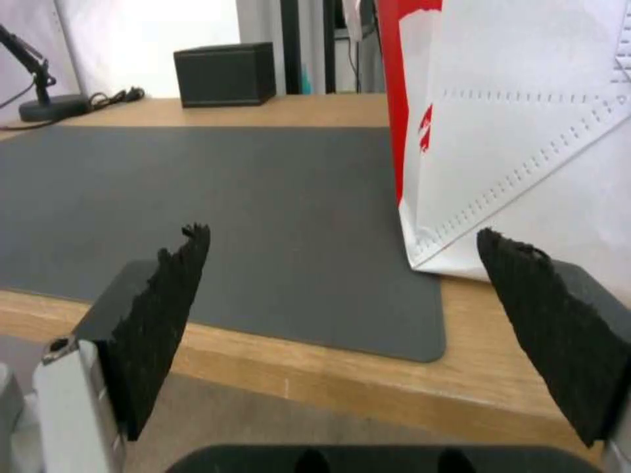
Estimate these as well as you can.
Distance to the surface at <205, 432> exceeds distance to the surface at <220, 221> by how much? No need to be exact. Tell me briefly.
78 cm behind.
Depth-wise, which is further back, the surface at <112, 146> or the bag at <525, 132>? Tell me briefly.
I think the surface at <112, 146>.
Depth of the surface at <464, 281> from the viewer? No need to be exact. Tell me briefly.
The camera is 24 cm from the surface at <464, 281>.
